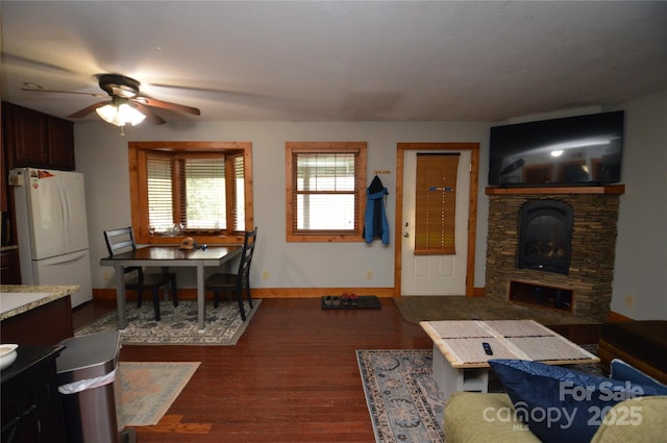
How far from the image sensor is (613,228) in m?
3.39

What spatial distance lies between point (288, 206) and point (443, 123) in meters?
2.46

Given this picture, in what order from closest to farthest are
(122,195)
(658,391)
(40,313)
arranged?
1. (658,391)
2. (40,313)
3. (122,195)

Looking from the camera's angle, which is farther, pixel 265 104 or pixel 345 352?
pixel 265 104

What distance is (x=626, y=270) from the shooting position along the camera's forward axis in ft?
10.8

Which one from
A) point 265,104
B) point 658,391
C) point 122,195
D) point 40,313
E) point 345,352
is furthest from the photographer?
point 122,195

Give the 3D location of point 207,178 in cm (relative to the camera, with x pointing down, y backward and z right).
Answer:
(-63, -432, -186)

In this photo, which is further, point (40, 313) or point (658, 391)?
point (40, 313)

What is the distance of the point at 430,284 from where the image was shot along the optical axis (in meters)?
4.27

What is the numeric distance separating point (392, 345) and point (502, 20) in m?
2.71

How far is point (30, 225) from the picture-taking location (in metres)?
3.22

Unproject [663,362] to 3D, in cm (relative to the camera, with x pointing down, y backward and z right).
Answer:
(94, -195, 220)

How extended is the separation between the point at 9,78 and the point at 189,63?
1.70 metres

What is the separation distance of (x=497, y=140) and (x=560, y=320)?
235 centimetres

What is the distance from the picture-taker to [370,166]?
410 centimetres

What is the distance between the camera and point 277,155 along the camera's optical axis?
13.4 ft

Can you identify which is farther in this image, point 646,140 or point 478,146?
point 478,146

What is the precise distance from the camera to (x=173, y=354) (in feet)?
8.85

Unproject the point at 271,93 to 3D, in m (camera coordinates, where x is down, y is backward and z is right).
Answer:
(-1.29, -2.94, -0.62)

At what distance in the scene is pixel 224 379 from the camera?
7.69 feet

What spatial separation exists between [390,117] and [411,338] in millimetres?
2686

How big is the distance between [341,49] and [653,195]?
3.51m

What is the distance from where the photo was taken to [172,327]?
127 inches
